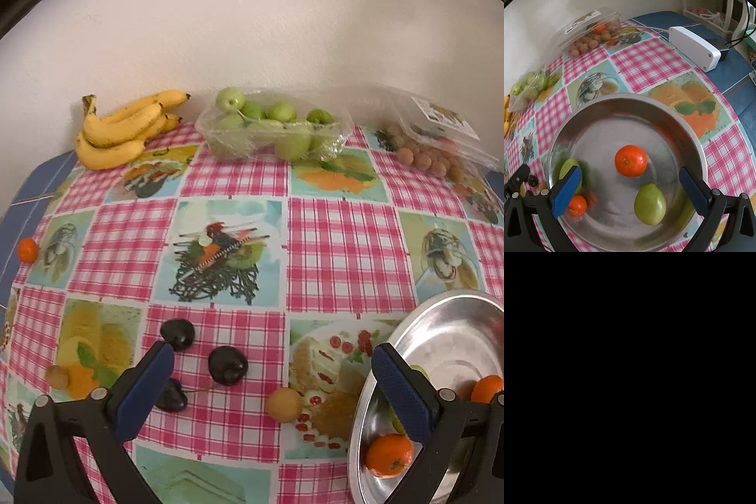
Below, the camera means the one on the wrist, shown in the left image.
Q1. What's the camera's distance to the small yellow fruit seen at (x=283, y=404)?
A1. 0.132 metres

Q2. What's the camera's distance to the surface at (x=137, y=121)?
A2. 0.282 metres

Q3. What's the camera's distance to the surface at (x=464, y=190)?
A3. 0.250 metres

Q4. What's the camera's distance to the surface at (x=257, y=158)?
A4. 0.279 metres

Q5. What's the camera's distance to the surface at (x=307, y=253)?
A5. 0.212 metres

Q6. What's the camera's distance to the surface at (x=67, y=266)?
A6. 0.232 metres

